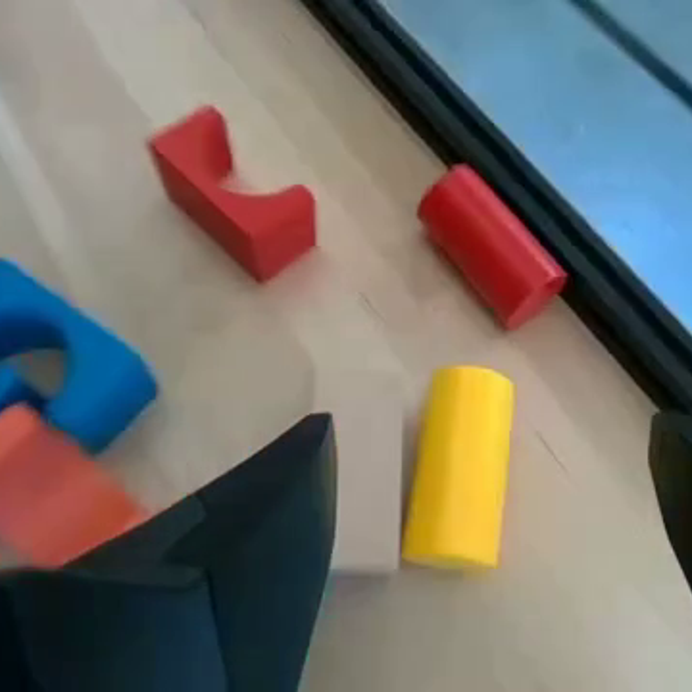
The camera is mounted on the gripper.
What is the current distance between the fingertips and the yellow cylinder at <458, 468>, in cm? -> 8.5 cm
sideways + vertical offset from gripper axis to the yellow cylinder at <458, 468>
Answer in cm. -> left 0.4 cm, down 4.6 cm
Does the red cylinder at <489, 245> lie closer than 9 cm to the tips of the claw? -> no
